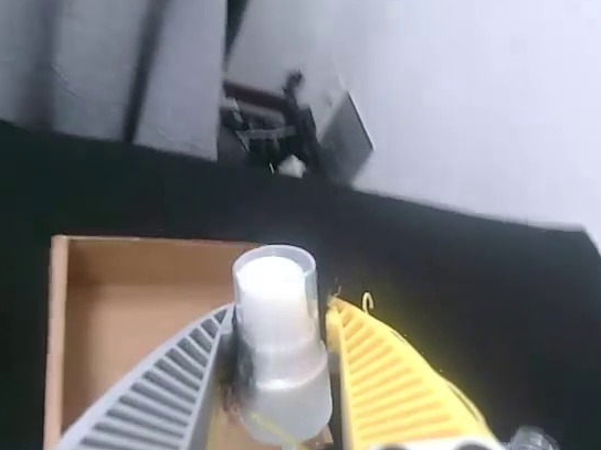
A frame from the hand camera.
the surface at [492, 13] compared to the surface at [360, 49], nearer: surface at [492, 13]
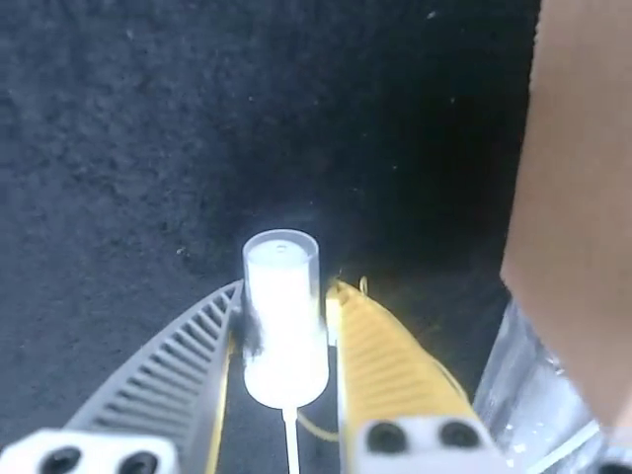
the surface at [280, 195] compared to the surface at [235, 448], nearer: surface at [280, 195]
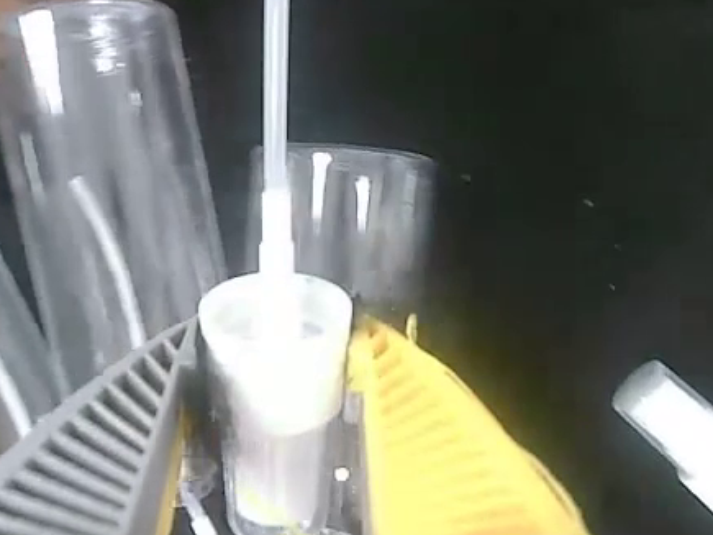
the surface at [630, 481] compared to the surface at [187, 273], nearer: surface at [187, 273]
